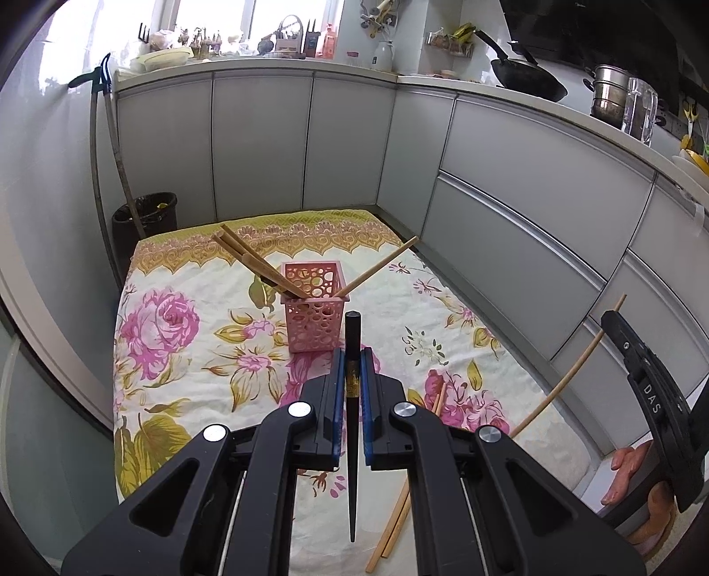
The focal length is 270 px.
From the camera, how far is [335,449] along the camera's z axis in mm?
69

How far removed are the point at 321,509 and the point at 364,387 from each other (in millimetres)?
217

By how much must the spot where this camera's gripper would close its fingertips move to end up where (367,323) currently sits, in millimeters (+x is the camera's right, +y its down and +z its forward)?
(19, 17, 293)

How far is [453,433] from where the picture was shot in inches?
2.84

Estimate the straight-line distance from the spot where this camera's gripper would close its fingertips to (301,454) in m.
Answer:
0.068

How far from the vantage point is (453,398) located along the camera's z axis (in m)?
0.328

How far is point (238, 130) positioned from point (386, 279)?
869mm

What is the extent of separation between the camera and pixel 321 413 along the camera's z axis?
0.269 ft

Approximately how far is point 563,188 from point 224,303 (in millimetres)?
843

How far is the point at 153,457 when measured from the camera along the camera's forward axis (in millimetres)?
197

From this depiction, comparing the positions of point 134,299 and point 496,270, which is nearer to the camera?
point 134,299

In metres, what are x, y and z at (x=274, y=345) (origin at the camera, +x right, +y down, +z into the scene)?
(-0.111, 0.077, 0.364)

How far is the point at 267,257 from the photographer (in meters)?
0.511

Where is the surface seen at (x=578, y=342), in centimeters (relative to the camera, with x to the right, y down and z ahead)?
(64.2, 15.2, 57.9)

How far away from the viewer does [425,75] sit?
1.189 metres

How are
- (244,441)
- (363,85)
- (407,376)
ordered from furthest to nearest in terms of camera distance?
1. (363,85)
2. (407,376)
3. (244,441)

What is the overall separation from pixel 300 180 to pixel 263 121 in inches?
12.92

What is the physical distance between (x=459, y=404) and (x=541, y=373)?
66.0cm

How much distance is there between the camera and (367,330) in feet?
1.347

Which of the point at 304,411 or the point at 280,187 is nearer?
the point at 304,411

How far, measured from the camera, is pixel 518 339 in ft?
2.630

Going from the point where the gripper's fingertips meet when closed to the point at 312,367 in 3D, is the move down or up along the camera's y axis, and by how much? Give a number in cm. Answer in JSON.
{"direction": "down", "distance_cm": 6.7}

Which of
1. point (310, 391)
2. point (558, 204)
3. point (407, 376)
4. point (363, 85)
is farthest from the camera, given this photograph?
point (363, 85)

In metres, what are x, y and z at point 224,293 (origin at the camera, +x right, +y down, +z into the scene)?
(-0.217, 0.007, 0.419)

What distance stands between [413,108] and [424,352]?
3.501ft

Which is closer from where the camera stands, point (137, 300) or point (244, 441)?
point (244, 441)

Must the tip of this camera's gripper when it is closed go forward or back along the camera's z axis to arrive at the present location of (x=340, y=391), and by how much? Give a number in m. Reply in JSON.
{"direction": "back", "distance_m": 0.038}
